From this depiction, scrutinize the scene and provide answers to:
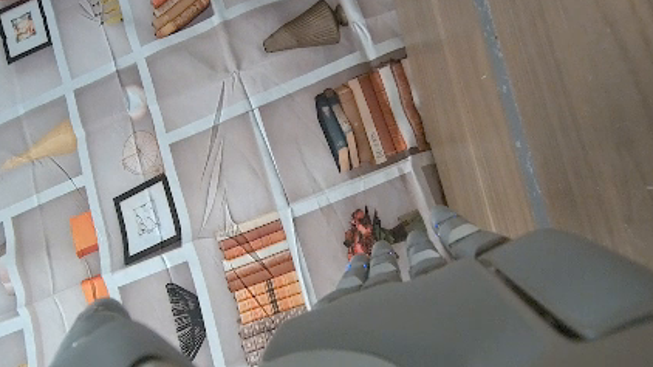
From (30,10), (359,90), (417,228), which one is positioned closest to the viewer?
(417,228)

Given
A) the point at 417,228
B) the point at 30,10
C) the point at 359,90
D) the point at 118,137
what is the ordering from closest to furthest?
the point at 417,228
the point at 359,90
the point at 118,137
the point at 30,10

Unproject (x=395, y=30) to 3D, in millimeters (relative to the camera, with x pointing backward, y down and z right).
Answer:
(-542, -217, 107)

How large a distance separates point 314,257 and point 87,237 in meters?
0.38

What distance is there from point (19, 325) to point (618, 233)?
77.2cm

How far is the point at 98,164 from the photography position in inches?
22.68

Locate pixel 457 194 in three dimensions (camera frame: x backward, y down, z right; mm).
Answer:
(-432, 13, 164)

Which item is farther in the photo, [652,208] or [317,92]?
[317,92]

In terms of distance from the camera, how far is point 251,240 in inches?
20.29

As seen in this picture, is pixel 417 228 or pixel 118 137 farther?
pixel 118 137

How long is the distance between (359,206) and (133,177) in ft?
1.22

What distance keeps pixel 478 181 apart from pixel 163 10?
1.890ft

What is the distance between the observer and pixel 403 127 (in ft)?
1.70

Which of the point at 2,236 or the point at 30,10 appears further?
the point at 30,10

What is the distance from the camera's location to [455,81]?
0.35 m

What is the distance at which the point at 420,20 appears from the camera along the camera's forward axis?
42.8 cm

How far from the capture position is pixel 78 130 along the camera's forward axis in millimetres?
593

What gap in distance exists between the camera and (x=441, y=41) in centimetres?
36.6

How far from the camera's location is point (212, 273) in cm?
51.6

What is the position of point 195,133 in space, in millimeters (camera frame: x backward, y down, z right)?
(-558, -73, -211)

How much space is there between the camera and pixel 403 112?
1.713ft

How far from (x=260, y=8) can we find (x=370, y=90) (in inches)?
8.96

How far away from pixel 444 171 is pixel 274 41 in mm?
328
